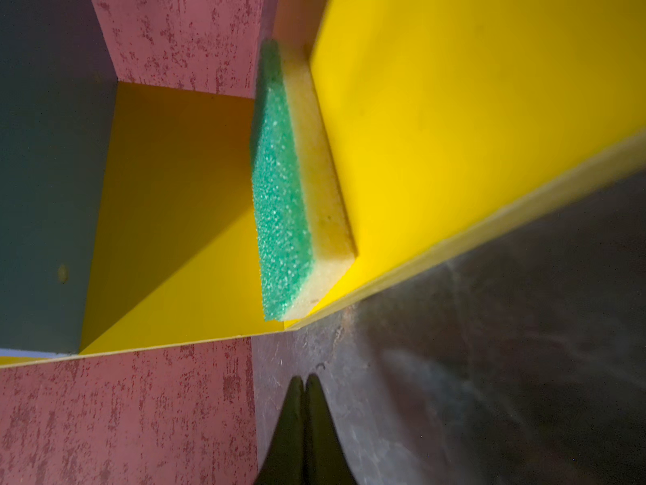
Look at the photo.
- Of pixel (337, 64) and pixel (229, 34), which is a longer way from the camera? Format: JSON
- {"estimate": "pixel (229, 34)"}
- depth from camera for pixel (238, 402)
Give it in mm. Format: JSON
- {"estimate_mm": 484}
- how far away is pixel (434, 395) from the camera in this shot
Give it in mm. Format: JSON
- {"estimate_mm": 79}
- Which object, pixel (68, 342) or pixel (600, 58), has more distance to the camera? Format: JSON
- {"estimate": "pixel (68, 342)"}
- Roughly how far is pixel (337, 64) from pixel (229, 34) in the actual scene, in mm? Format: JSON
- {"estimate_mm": 360}
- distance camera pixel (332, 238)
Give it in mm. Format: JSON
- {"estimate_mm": 91}
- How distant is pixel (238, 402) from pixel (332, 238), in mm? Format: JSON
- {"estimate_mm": 502}
